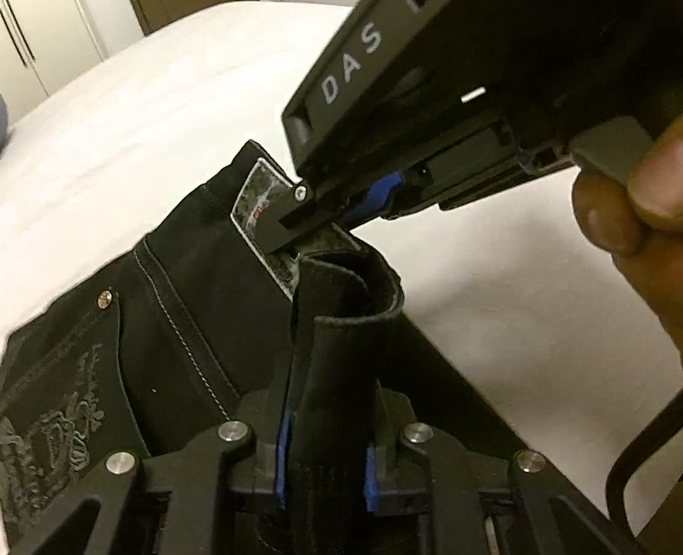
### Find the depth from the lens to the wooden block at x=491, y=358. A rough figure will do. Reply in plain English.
This image doesn't seem to have a wooden block in it.

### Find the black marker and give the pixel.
I don't see a black marker.

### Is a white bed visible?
Yes

